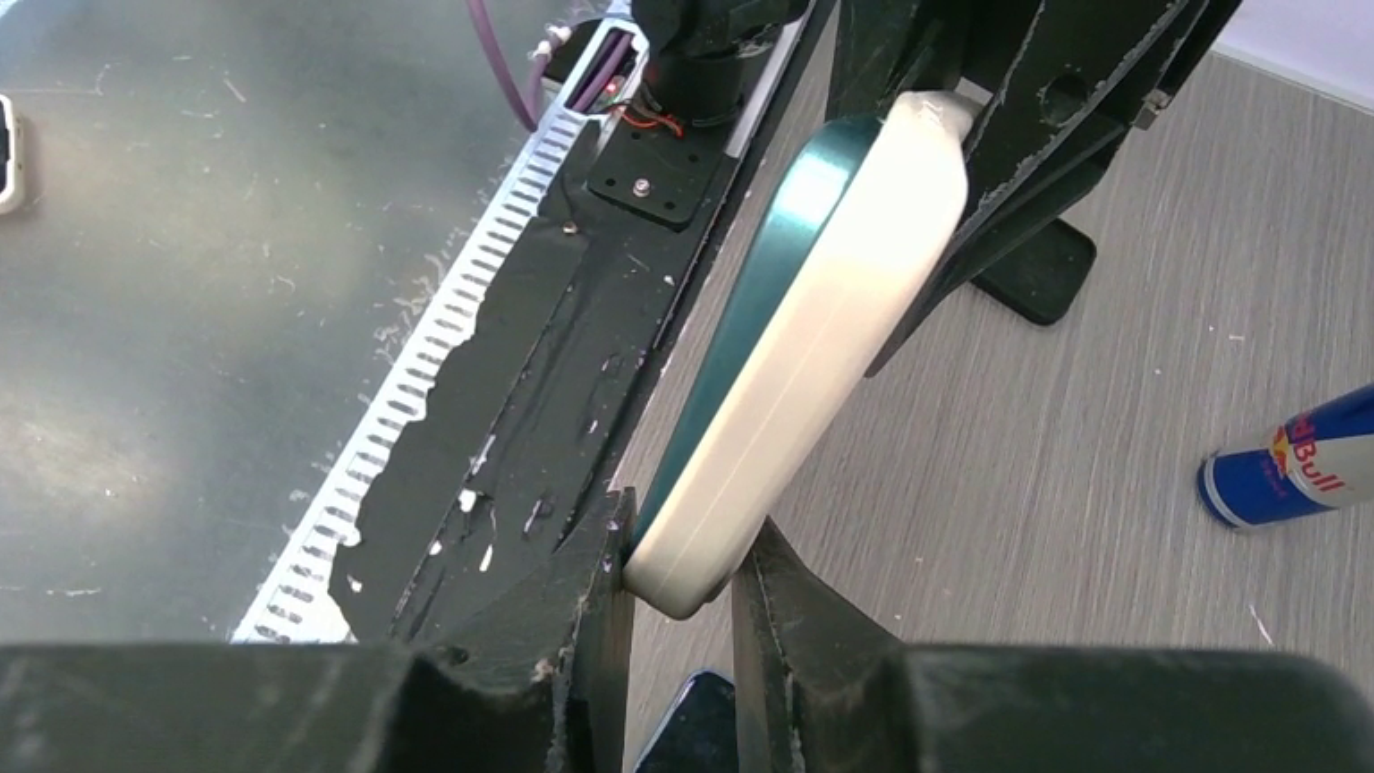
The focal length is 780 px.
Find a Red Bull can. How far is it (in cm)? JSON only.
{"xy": [1339, 450], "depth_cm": 37.0}
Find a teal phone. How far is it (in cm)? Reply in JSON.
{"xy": [764, 269], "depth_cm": 10.5}
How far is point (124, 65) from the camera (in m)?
0.48
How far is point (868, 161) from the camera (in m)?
0.10
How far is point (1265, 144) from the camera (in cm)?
56.6
